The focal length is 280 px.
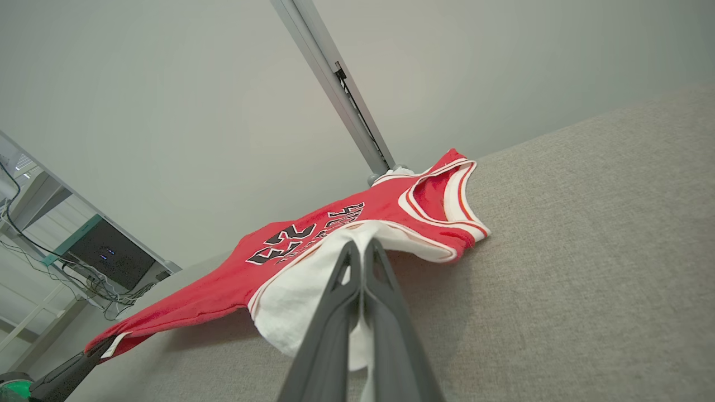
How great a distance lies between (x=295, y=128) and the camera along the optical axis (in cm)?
69.7

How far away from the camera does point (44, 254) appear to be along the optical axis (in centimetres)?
149.5

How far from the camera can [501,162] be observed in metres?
0.307

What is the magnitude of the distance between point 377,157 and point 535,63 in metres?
0.377

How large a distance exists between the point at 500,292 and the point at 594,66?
0.590 m

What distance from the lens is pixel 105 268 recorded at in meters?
1.664

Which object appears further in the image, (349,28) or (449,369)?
(349,28)

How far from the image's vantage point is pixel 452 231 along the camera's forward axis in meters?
0.232

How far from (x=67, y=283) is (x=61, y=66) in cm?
152.1

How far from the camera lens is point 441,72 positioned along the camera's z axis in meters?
0.559

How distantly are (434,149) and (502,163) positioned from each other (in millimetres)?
388

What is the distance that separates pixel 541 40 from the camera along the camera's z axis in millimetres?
494

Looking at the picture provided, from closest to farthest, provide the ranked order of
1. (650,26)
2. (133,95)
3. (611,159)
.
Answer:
(611,159)
(650,26)
(133,95)

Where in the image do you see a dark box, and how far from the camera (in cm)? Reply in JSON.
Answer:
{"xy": [106, 253], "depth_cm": 169.8}

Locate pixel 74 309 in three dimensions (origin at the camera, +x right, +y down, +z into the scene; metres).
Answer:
(-2.234, 0.671, 2.102)

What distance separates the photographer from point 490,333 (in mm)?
169

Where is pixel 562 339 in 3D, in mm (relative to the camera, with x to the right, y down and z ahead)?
(112, 63, 148)

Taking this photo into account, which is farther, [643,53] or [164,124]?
[164,124]
